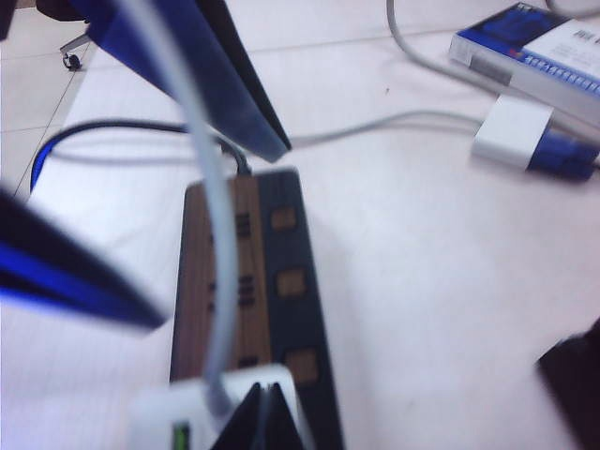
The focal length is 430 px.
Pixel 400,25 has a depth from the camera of 444 mm.
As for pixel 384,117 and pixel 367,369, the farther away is pixel 384,117.
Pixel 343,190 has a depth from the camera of 296 mm.
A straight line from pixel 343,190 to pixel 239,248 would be 99 mm long.
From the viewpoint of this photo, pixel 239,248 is 227 mm away.
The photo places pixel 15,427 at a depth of 208 mm.
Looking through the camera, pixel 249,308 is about 203 mm away.
